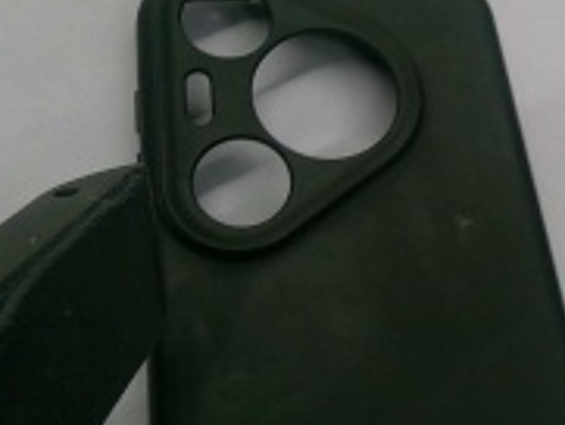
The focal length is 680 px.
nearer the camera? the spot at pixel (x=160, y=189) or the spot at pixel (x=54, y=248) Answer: spot at pixel (x=54, y=248)
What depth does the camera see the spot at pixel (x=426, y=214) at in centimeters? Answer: 13.1
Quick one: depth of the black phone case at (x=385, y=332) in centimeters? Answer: 12.3
